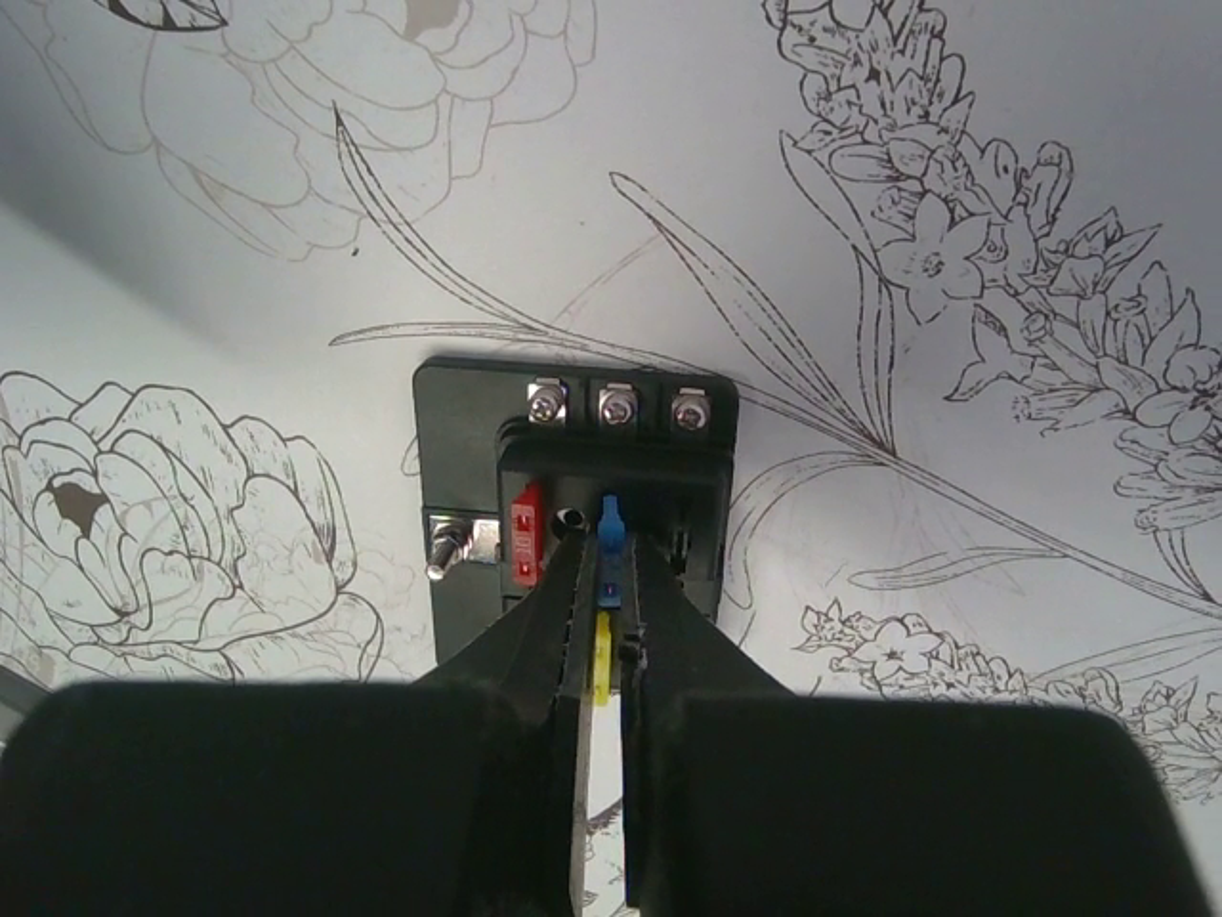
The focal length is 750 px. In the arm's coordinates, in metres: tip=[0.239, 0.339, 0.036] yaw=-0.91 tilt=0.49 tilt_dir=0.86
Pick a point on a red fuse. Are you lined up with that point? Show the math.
Red fuse: pixel (527, 507)
Going straight down, the gripper lands at: (596, 525)
Offset right in the image: about -0.014 m
Offset up in the image: about 0.006 m
Image right, in the arm's axes = (cos(yaw), sin(yaw)) = (cos(-0.91), sin(-0.91)) = (0.614, -0.790)
Image up, in the arm's axes = (-sin(yaw), cos(yaw)) = (0.790, 0.614)
Move = offset right * image right + offset up * image up = -0.014 * (0.614, -0.790) + 0.006 * (0.790, 0.614) = (-0.004, 0.015) m
New position = tip + move = (0.239, 0.339) + (-0.004, 0.015) = (0.235, 0.354) m
Length of the move = sqrt((-0.004)^2 + 0.015^2) = 0.016 m
Lined up (within 0.02 m)? 0.016 < 0.02, so yes
